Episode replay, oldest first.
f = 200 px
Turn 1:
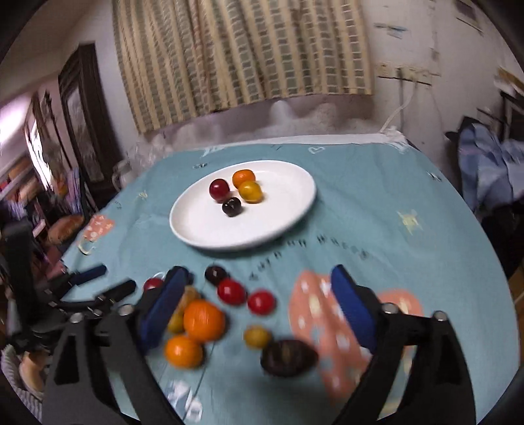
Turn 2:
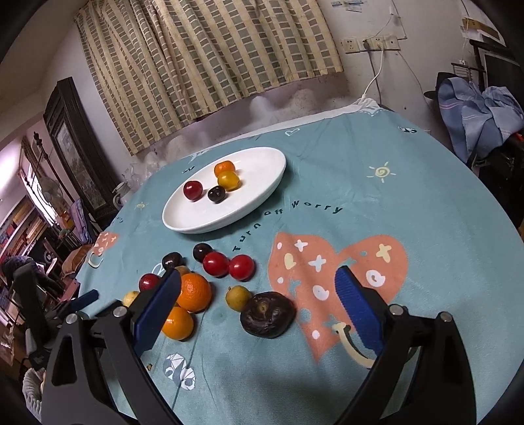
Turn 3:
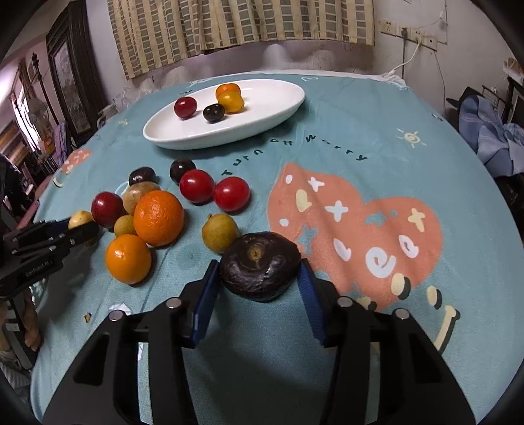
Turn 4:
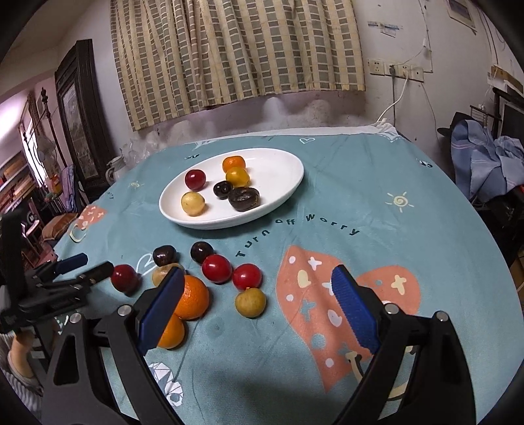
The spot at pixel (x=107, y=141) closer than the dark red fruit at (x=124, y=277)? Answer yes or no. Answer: No
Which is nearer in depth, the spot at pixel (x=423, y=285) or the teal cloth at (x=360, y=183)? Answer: spot at pixel (x=423, y=285)
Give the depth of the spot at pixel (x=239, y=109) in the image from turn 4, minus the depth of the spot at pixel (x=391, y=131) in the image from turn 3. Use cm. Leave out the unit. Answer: 82.9
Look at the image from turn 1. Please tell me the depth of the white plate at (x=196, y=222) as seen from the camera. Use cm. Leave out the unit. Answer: 35.2
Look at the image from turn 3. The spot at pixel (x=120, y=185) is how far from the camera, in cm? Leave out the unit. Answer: 22.4
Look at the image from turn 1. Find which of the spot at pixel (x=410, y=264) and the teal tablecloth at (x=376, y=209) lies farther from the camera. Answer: teal tablecloth at (x=376, y=209)
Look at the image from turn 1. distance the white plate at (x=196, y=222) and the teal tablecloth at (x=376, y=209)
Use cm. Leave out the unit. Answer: 30.5
